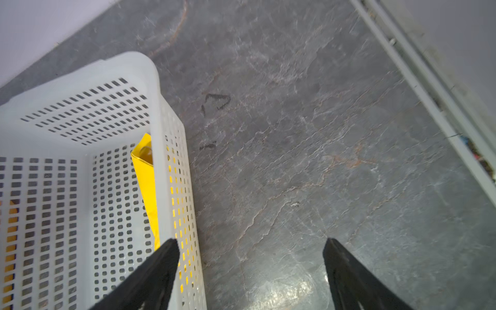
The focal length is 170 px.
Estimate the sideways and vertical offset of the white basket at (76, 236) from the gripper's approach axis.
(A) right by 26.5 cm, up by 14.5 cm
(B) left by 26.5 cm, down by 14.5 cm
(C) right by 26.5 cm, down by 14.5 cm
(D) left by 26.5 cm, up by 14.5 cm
(B)
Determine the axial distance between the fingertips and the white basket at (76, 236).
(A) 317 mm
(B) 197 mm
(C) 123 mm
(C)
